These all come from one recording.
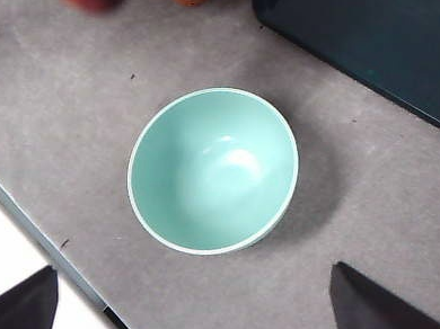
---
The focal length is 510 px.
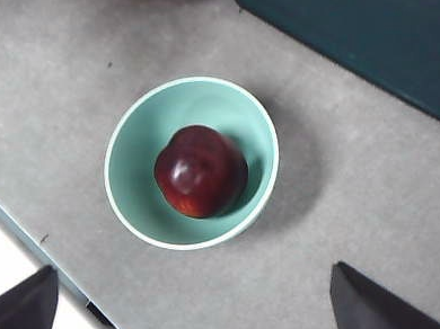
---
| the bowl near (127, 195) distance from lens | 35 cm |
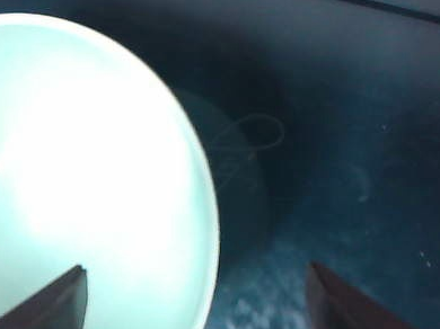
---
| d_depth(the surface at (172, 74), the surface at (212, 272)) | 6 cm |
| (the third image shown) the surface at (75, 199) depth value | 19 cm |
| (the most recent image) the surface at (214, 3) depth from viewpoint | 19 cm |
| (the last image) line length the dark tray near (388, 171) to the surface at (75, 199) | 11 cm |
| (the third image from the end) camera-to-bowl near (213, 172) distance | 40 cm |
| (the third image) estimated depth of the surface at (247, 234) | 18 cm |
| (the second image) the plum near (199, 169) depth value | 32 cm |
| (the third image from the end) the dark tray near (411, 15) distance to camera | 40 cm |
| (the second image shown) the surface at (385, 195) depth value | 35 cm |
